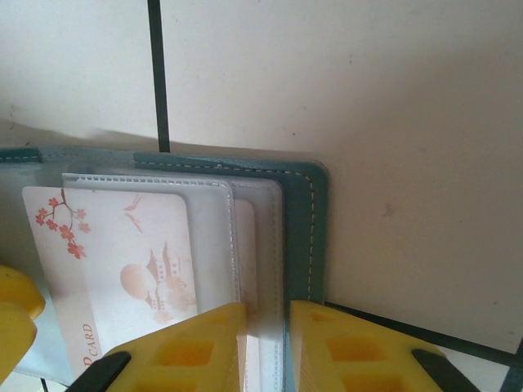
hand-cam up/down offset from the gripper's centerline to the card at pixel 115,254: Up 1.2 cm.
the card at pixel 115,254 left or right of hand: Left.
forward TCP travel left to the card at pixel 115,254: 1.4 cm.
